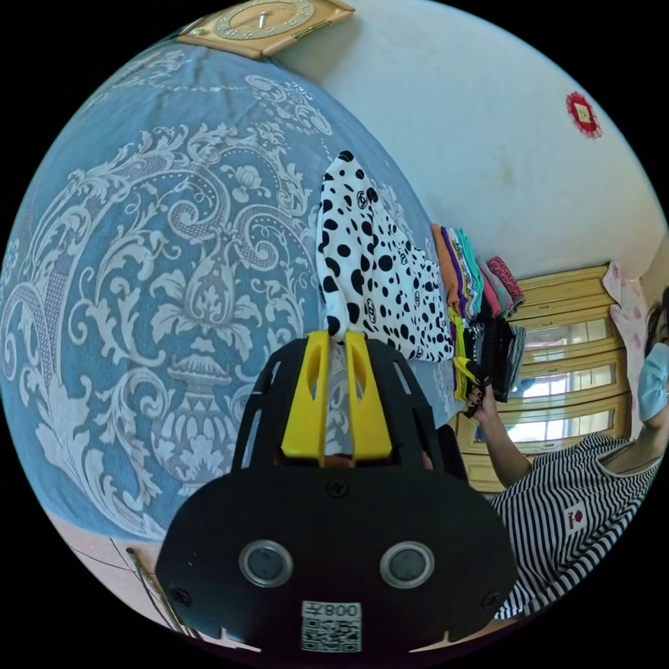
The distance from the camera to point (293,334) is 257 mm.
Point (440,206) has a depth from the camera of 1099 mm.
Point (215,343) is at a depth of 181 mm.
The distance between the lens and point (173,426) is 134 mm.
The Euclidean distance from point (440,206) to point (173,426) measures 1688 mm.
